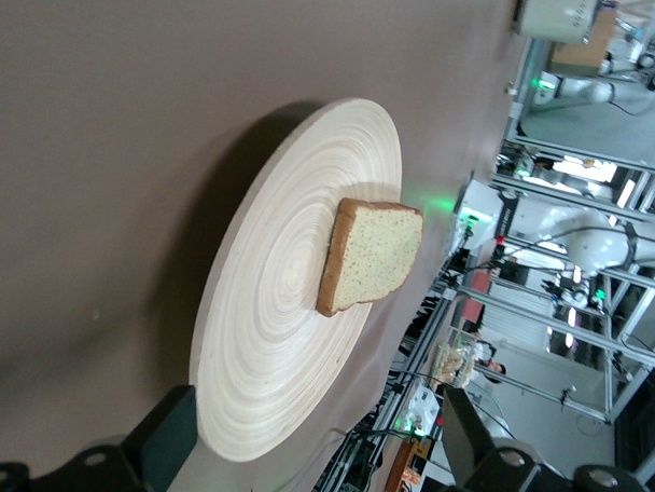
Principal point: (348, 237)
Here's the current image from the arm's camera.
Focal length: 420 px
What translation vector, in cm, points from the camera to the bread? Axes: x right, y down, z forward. (2.9, -0.2, 41.9)
